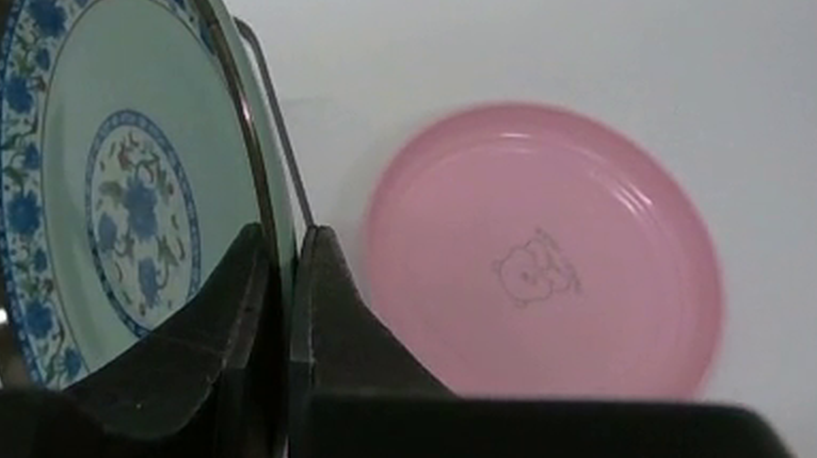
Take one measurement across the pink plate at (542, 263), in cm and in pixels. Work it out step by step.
Actual span ≈ 19.4 cm
Edge pixels: (365, 251), (713, 251)
Span in pixels = 713 − 365 = 348 px
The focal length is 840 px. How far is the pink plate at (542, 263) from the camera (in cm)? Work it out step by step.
Distance = focal length × actual span ÷ span in pixels = 840 × 19.4 ÷ 348 = 46.8 cm
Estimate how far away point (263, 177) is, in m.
0.13
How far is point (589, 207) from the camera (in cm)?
48.9
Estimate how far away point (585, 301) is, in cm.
46.2
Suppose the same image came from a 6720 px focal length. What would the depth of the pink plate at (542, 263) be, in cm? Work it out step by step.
Distance = focal length × actual span ÷ span in pixels = 6720 × 19.4 ÷ 348 = 374.6 cm
